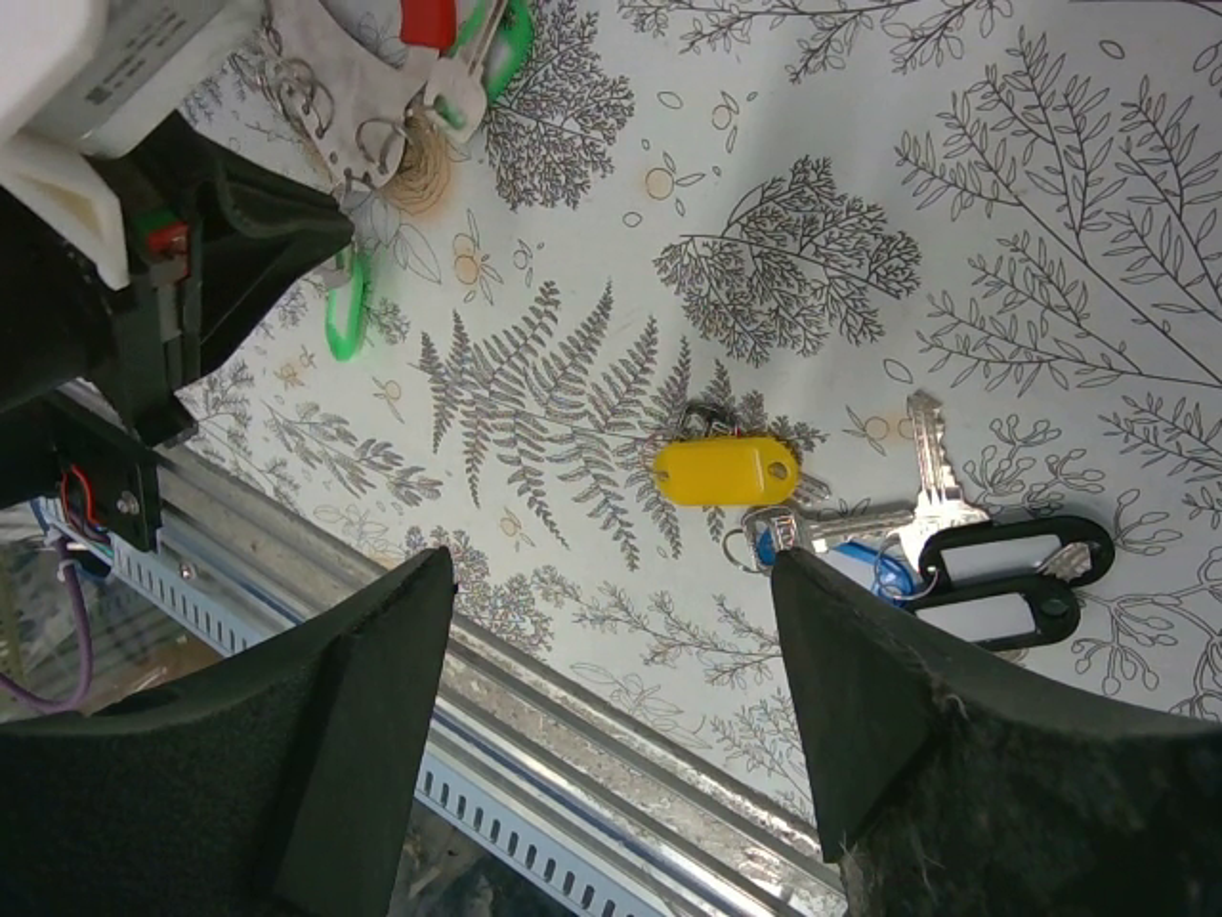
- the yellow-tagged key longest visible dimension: 4.7 cm.
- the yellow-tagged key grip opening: 2.2 cm.
